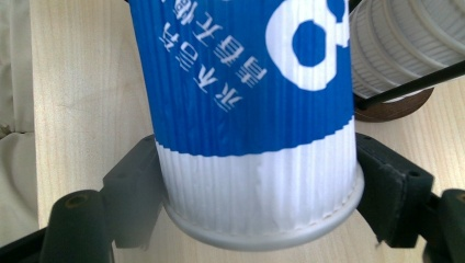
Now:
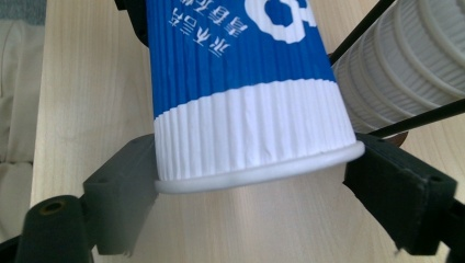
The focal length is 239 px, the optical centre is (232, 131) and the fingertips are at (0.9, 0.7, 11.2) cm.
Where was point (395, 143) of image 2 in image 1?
[416, 101]
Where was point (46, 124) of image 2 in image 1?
[42, 92]
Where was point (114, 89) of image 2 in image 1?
[109, 51]
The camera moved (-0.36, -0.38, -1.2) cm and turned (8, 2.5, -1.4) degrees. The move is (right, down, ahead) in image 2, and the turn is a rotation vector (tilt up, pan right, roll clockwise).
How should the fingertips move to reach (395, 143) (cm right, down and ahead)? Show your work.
Same point in image 1: (416, 101)
Lens distortion: small
Without the rotation = (416, 101) rotated by (-8, -2.5, 1.4) degrees = (399, 139)
Parallax in x = 399 - 395 = 4 px, too small to triangulate
Depth ≈ 20.9 cm
Right of the camera ≈ 14.4 cm
Down from the camera ≈ 1.0 cm
Offset = (right, down, depth) - fingertips = (14.4, 1.0, 20.9) - (0.9, 0.7, 11.2) = (13.5, 0.3, 9.7) cm
Between the fingers? no
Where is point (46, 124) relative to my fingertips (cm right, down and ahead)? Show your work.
Same point in image 1: (42, 92)
Lens distortion: small
Without the rotation = (42, 92) rotated by (-8, -2.5, 1.4) degrees = (28, 120)
Parallax in x = 28 - 46 = -18 px
Pixels from centre = 28 - 232 = -204 px
Depth = (focal length * move right - pixels from centre * move ahead) / parallax = (239 * (-0.36) - (-204) * (-1.2)) / (-18) = (-86.04 - 244.8) / (-18) = -330.84 / (-18) = 18.4 cm
Right of the camera = (x - centre x) * depth / focal length = (46 - 232) * 18.4 / 239 = -14.3 cm
Down from the camera = (y - centre y) * depth / focal length = (124 - 131) * 18.4 / 239 = -0.5 cm
Offset = (right, down, depth) - fingertips = (-14.3, -0.5, 18.4) - (0.9, 0.7, 11.2) = (-15.2, -1.2, 7.2) cm
Between the fingers? no
